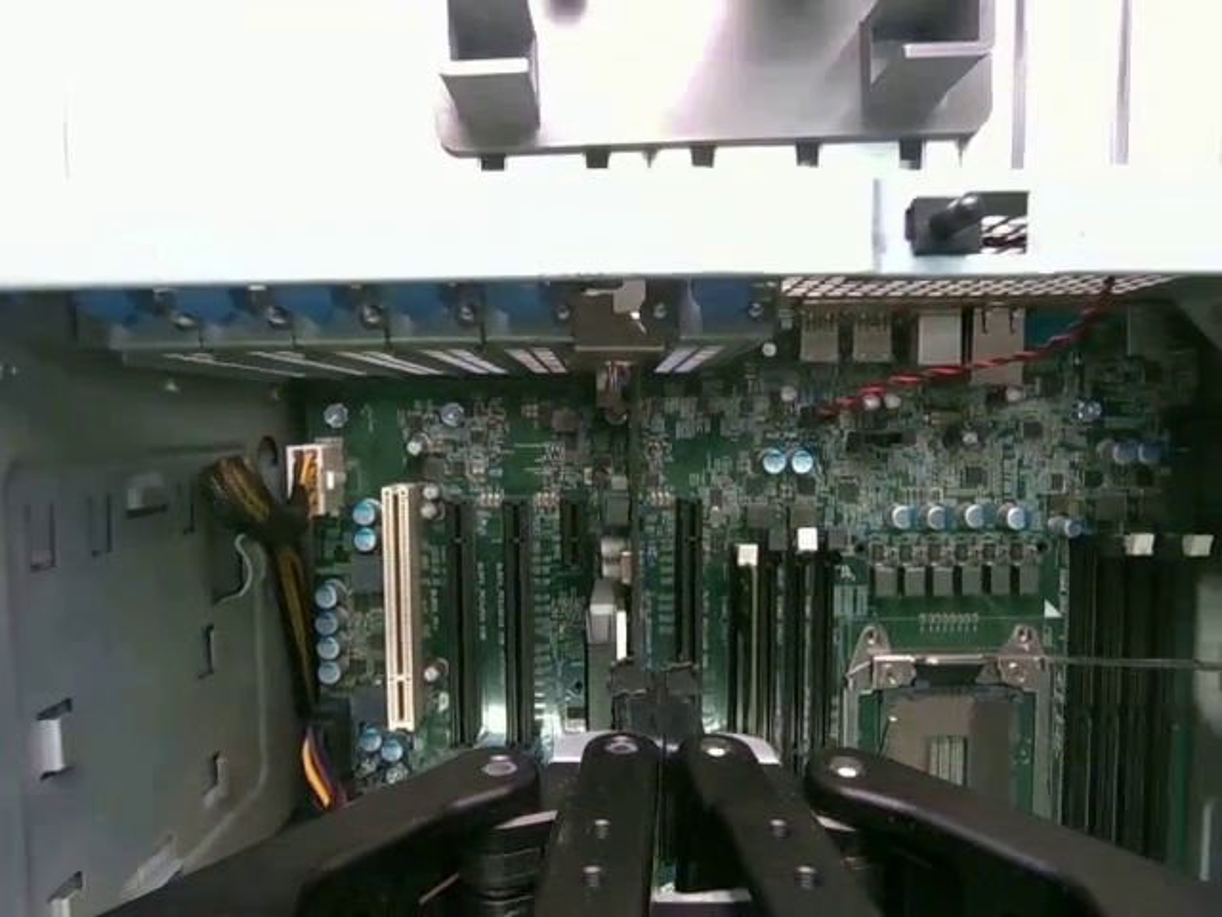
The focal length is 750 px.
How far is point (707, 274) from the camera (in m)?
0.12
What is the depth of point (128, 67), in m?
0.28
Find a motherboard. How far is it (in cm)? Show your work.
Position in the image: (829, 533)
Endpoints: (314, 543), (1104, 572)
Size in pixels = sqrt((1104 - 314)^2 + (572 - 543)^2) = 791 px
Real size ≈ 28.8 cm
Distance from the camera = focal length * real size / size in pixels = 750 * 28.8 / 791 = 27.3 cm
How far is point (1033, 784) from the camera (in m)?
0.28
